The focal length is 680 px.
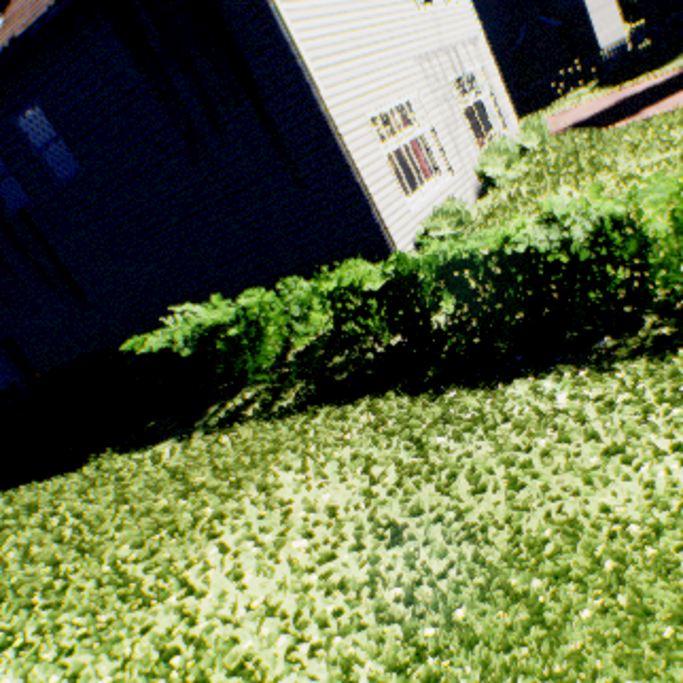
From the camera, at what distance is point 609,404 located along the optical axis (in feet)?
20.8

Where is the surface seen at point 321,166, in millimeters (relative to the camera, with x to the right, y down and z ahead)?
(-258, -3257, 13443)

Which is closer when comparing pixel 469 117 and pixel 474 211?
pixel 474 211

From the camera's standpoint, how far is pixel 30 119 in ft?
66.6

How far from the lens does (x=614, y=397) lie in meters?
6.41

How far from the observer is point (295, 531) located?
657 cm

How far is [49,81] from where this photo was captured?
1553 cm

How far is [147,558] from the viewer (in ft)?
24.5

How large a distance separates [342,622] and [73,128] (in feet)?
44.8

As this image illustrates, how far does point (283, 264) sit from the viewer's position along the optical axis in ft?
49.0

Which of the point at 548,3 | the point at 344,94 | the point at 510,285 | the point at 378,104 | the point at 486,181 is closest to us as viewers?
the point at 510,285

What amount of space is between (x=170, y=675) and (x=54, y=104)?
13.5 m

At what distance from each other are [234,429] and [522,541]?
5888 mm

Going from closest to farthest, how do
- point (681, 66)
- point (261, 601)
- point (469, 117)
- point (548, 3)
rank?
point (261, 601), point (469, 117), point (681, 66), point (548, 3)

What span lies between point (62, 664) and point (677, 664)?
523 cm

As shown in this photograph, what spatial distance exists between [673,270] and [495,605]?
482 cm

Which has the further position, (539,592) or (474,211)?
(474,211)

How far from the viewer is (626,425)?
5850 millimetres

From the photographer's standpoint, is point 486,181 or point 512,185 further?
point 486,181

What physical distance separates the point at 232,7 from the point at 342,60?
212cm

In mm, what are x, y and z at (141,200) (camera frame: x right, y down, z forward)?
(-4153, -2959, 15913)

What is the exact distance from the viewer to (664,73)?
2768cm

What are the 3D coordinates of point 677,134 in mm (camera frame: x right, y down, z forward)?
(8388, -5111, 16233)
